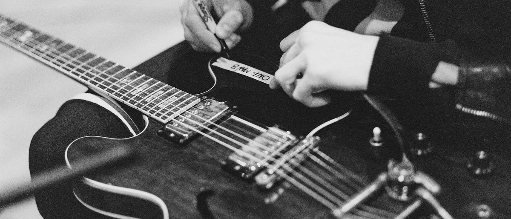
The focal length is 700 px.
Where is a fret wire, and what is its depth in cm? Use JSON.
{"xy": [175, 106], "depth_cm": 79.1}
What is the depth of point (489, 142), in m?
0.701
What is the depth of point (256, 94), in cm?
80.7
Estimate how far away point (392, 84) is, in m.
0.694
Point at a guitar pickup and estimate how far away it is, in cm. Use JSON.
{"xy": [194, 121], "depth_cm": 76.3}
